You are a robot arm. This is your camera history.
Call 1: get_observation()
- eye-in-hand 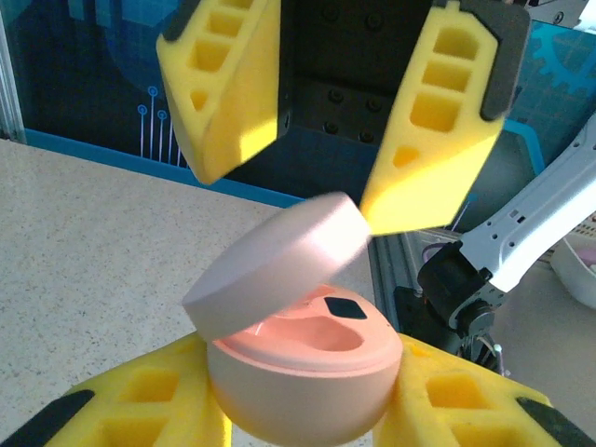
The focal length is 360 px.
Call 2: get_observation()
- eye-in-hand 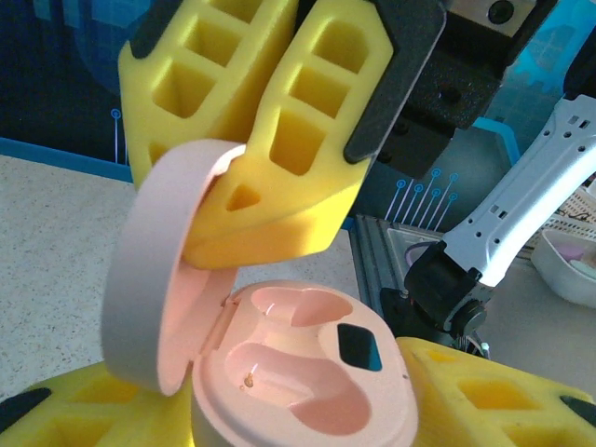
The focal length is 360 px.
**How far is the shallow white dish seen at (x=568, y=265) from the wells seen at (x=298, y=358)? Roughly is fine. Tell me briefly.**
Approximately 739 millimetres.

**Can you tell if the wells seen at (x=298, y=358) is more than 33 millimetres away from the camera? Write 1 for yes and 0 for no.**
1

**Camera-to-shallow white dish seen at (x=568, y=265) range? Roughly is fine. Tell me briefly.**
630 millimetres.

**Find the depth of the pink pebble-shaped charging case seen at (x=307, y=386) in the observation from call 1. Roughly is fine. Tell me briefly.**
58 millimetres or so.

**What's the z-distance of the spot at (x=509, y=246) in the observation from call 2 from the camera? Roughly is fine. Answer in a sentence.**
The camera is 359 millimetres from the spot at (x=509, y=246) in the observation from call 2.

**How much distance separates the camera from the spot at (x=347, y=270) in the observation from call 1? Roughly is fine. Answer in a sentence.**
I'd say 568 millimetres.

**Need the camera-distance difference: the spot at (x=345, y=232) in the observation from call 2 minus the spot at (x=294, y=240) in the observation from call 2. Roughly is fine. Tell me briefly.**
592 millimetres.

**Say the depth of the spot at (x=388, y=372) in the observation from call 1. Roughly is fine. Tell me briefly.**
Maybe 63 millimetres.

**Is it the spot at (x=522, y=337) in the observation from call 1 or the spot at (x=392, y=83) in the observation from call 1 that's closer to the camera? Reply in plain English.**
The spot at (x=392, y=83) in the observation from call 1, I think.

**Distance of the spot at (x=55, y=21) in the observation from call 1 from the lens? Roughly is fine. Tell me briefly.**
Estimated at 585 millimetres.

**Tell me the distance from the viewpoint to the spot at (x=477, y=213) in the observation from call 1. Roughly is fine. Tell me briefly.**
Somewhere near 717 millimetres.

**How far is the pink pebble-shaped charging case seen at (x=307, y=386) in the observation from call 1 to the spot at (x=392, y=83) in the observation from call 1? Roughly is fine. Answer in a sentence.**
I get 116 millimetres.

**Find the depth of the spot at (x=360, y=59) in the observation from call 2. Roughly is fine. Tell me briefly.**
74 millimetres or so.

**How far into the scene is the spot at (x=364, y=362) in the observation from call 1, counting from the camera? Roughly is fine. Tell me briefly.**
Estimated at 61 millimetres.

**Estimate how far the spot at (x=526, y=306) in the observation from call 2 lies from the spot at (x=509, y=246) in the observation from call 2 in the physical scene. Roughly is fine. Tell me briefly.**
About 340 millimetres, straight-line.

